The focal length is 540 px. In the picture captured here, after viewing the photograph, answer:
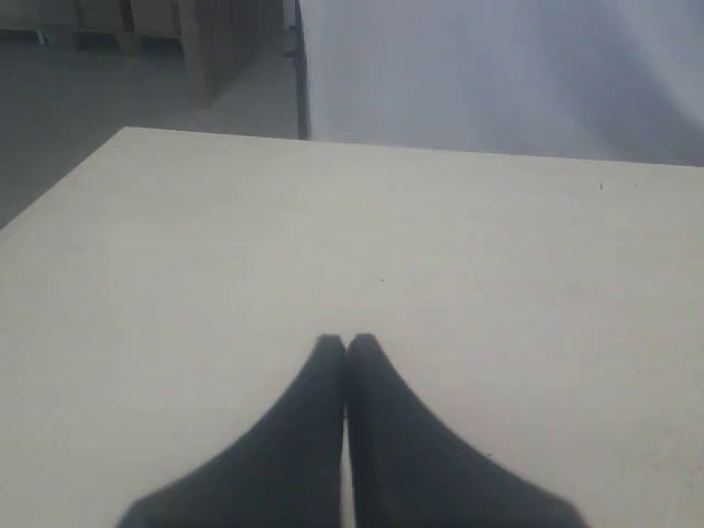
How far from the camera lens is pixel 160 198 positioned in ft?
1.779

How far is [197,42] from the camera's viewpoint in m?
2.589

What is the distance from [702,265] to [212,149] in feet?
1.681

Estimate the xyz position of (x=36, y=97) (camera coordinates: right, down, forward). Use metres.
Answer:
(-1.544, -0.702, 2.698)

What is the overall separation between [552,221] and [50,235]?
1.514 feet

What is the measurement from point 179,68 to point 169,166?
106.06 inches

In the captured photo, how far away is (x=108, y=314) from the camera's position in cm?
40.0

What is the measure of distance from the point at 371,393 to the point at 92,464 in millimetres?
275

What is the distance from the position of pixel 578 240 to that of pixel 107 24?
3387mm

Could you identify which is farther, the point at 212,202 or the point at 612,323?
the point at 212,202

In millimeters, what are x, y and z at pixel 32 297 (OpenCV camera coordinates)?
(-240, 44, 413)

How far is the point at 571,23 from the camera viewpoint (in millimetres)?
875

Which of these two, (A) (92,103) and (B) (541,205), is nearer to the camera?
(B) (541,205)

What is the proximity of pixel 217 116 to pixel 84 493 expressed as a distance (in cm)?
241.4

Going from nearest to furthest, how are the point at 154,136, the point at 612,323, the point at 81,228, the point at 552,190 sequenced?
the point at 612,323
the point at 81,228
the point at 552,190
the point at 154,136

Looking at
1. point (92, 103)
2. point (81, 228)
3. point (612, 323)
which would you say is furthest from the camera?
point (92, 103)

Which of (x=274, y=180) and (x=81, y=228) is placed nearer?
(x=81, y=228)

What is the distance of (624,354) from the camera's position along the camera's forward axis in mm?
374

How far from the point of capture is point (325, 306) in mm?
413

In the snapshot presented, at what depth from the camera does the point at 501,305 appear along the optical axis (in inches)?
16.43

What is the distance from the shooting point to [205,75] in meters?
2.660

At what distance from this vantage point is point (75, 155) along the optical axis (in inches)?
84.50

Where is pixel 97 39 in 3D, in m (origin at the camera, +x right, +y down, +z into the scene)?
(-1.578, -1.253, 3.418)
